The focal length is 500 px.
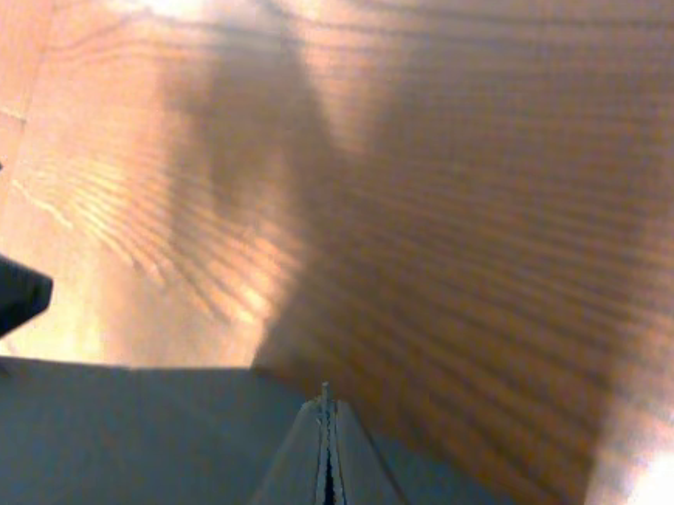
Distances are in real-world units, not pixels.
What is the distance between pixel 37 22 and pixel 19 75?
80 mm

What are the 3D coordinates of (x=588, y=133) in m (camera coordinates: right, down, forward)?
(0.102, -0.048, 0.206)

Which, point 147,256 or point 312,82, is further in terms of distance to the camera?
point 147,256

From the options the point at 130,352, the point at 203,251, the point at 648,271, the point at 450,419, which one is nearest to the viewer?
the point at 648,271

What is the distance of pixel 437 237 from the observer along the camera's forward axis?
24.5 cm

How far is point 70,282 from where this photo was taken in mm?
536

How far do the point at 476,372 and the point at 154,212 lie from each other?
0.318m

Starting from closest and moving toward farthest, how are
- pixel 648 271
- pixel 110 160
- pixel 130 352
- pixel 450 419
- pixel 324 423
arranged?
pixel 324 423 → pixel 648 271 → pixel 450 419 → pixel 130 352 → pixel 110 160

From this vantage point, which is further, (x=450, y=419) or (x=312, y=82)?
(x=312, y=82)

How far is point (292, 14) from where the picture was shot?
1.132 feet

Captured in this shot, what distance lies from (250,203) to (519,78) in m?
0.189

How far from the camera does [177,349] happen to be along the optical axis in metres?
0.380

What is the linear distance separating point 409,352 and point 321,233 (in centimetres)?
9.0

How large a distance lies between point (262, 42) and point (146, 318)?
9.39 inches

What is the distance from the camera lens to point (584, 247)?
0.660ft

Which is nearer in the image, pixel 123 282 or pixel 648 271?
pixel 648 271

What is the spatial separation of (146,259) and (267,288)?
0.536 feet

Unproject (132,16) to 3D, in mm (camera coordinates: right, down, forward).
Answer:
(-215, -249, 523)

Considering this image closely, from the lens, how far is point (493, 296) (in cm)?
22.3

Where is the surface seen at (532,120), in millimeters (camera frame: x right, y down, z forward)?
(85, -58, 222)

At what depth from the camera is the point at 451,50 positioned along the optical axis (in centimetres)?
25.5

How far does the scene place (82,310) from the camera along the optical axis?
504mm

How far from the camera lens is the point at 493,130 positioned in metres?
0.234
